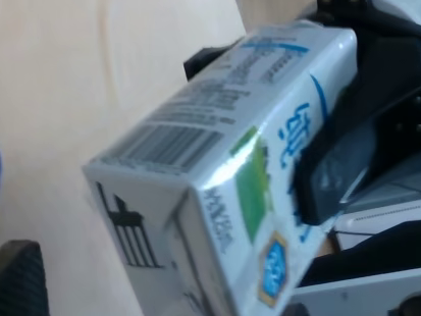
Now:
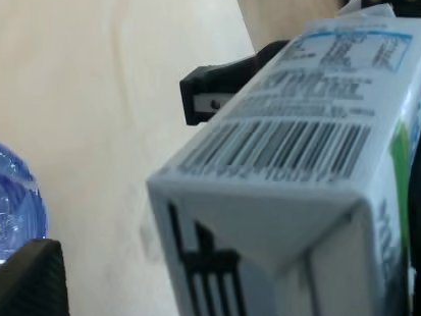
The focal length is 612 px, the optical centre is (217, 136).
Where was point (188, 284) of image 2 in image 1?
moved
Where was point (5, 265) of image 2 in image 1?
on the gripper
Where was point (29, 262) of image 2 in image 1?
on the gripper
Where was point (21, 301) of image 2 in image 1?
on the gripper
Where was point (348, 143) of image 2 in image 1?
moved
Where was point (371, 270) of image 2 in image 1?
moved
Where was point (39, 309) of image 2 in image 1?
on the gripper
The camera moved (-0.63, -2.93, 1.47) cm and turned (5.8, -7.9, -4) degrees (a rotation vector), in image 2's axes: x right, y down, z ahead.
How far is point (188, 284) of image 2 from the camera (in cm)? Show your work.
Match in image 1: it moved, so can't triangulate
Depth by eye: about 10.1 cm
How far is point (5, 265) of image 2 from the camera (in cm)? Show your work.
Match in image 1: it moves with the camera, so can't triangulate
Depth by eye: about 10.5 cm
